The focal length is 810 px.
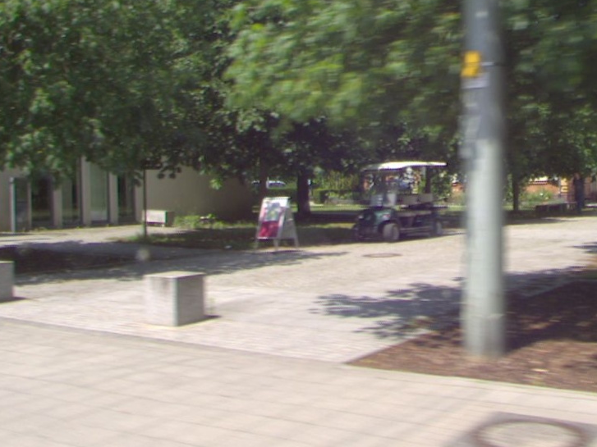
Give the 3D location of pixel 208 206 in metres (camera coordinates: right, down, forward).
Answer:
(-3.11, -0.60, 29.48)

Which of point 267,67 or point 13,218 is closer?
point 267,67

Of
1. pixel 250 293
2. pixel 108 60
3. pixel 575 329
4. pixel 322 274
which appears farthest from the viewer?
pixel 108 60

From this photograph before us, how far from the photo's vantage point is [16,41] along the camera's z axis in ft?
46.4

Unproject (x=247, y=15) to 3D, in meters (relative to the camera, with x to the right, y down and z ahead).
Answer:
(-0.50, -2.04, 8.28)

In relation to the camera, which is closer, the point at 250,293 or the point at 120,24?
the point at 250,293

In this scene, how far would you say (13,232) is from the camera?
22.4 metres

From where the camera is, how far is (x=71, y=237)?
70.1ft

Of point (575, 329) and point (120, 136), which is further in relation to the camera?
point (120, 136)

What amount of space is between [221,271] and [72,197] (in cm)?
1352

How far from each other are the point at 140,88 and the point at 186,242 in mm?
7299

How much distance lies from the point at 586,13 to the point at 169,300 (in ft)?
16.5

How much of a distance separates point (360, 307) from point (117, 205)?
60.0 feet

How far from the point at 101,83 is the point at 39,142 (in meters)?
1.25

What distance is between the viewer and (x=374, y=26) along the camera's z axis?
6115 mm

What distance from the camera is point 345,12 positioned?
21.1 ft

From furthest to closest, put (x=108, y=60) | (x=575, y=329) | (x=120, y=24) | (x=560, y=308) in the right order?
(x=120, y=24) → (x=108, y=60) → (x=560, y=308) → (x=575, y=329)

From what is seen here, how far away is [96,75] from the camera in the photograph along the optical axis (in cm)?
1290

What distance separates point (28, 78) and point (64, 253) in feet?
16.7

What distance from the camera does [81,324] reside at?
884 cm

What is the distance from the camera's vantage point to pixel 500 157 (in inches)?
255

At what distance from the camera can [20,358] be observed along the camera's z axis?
7.21m

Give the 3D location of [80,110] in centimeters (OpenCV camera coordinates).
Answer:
(-329, -167, 1277)
